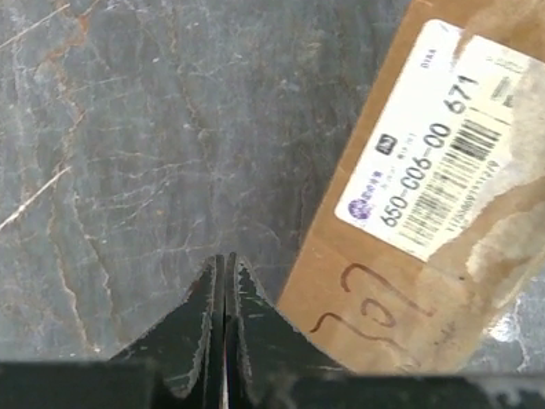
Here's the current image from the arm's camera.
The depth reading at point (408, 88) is sixteen centimetres.
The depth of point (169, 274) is twenty-nine centimetres.
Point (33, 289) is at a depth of twenty-nine centimetres.
